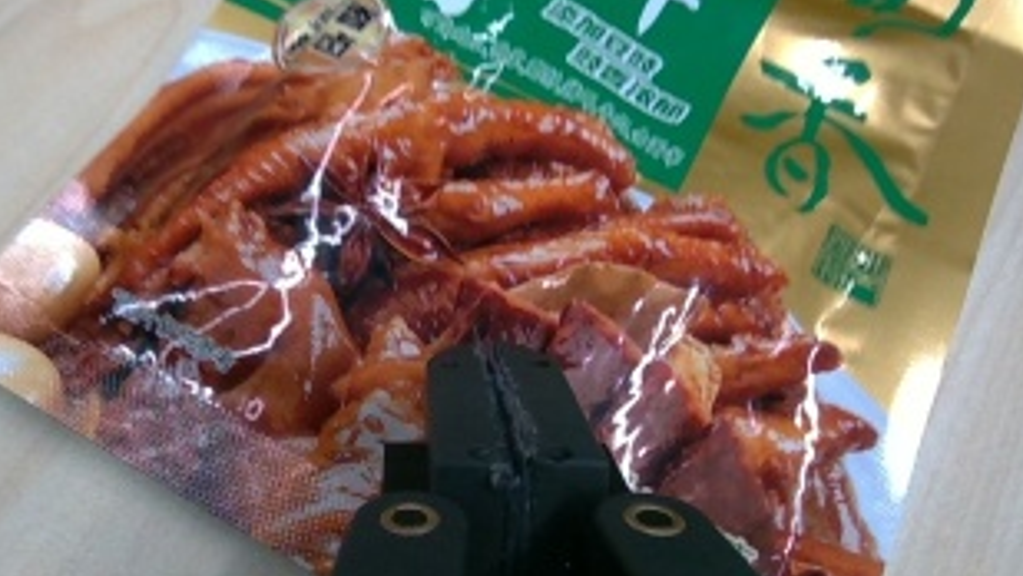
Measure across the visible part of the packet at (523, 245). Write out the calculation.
Real size ~ 17.8 cm
Edges: (69, 183), (958, 305)
Size in the image = sqrt((958 - 69)**2 + (305 - 183)**2) = 897 px
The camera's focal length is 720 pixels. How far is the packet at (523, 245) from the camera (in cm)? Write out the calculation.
Distance from the camera = focal length * real size / size in the image = 720 * 17.8 / 897 = 14.3 cm
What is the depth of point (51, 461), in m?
0.13
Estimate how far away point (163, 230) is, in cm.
13.3
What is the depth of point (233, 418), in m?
0.12
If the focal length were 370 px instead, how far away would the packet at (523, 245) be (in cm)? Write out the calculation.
Distance from the camera = focal length * real size / size in the image = 370 * 17.8 / 897 = 7.3 cm
